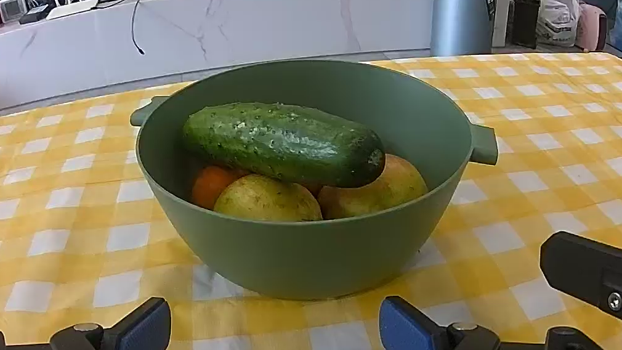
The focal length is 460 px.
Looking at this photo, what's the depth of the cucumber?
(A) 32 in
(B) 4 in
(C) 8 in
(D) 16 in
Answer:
C
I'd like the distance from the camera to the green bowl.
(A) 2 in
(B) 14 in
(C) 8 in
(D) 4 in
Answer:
C
